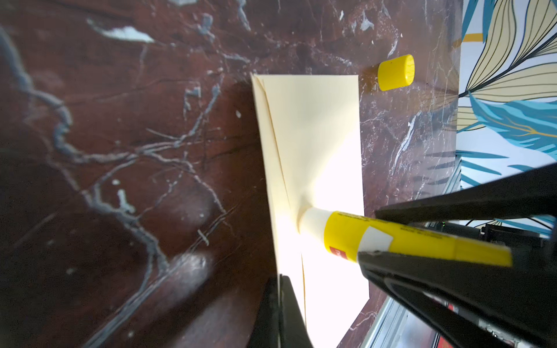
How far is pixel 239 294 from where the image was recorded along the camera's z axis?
0.11m

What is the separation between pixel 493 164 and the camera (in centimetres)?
53.3

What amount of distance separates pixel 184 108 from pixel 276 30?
67mm

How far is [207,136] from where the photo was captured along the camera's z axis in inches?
3.51

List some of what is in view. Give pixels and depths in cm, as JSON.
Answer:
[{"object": "red logo block", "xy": [338, 252], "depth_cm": 11.0}]

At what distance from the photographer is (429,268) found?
7.2 centimetres

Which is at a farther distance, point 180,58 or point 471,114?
point 471,114

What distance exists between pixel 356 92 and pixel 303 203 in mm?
105

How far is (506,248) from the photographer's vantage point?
0.07m

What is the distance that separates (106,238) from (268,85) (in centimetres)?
9.5

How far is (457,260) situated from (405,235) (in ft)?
0.08

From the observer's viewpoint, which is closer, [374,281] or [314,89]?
[374,281]

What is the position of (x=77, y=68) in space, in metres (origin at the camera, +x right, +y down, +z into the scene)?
(-0.063, -0.031, 0.061)

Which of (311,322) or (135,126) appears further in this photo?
(311,322)

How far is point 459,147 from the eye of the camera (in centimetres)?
56.9

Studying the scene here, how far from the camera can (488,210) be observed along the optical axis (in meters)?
0.07

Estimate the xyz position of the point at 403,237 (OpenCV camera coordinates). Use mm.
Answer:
(58, 28, 90)

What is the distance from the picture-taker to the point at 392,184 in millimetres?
242
